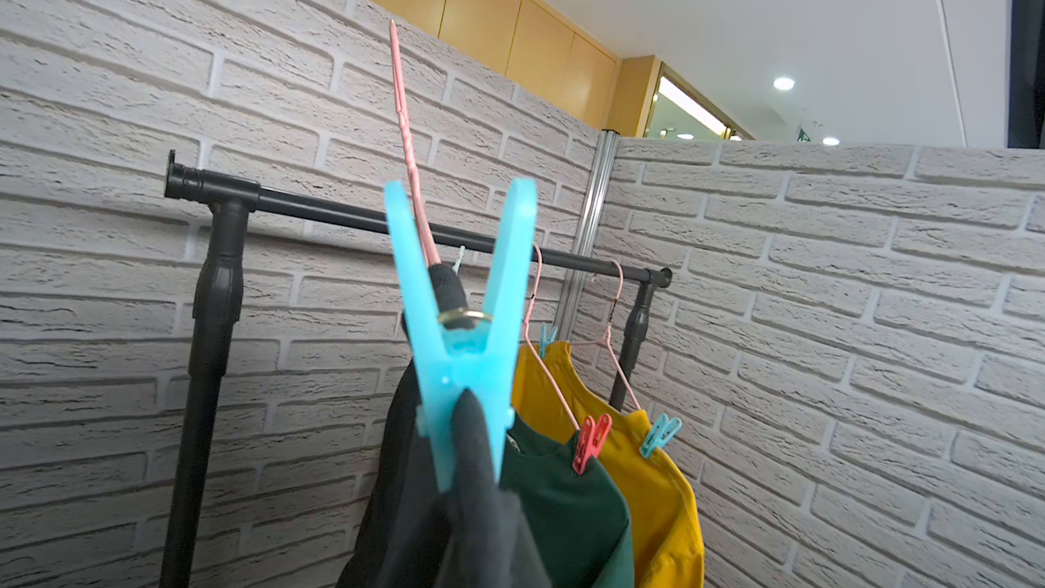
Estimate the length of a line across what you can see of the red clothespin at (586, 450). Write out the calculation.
Physical size ≈ 5.4 cm
Edge pixels: (577, 473), (601, 416)
Size in the image = √((601 − 577)² + (473 − 416)²) = 62 px
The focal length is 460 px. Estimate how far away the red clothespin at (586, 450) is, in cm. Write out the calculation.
Depth = focal length × physical size ÷ size in the image = 460 × 5.4 ÷ 62 = 40.1 cm
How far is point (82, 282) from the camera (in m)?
0.500
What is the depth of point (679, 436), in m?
0.842
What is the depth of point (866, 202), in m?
0.662
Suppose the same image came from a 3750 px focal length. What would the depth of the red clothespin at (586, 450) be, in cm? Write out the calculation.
Depth = focal length × physical size ÷ size in the image = 3750 × 5.4 ÷ 62 = 326.6 cm
